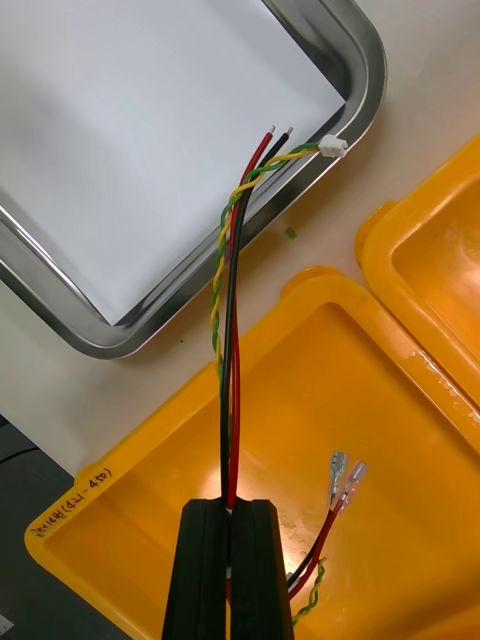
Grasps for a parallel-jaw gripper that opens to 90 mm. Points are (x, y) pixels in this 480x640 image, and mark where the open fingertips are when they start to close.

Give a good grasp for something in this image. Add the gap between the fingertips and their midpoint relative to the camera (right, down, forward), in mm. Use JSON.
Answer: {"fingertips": [[278, 508], [387, 574]], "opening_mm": 81, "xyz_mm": [63, 136, 240]}

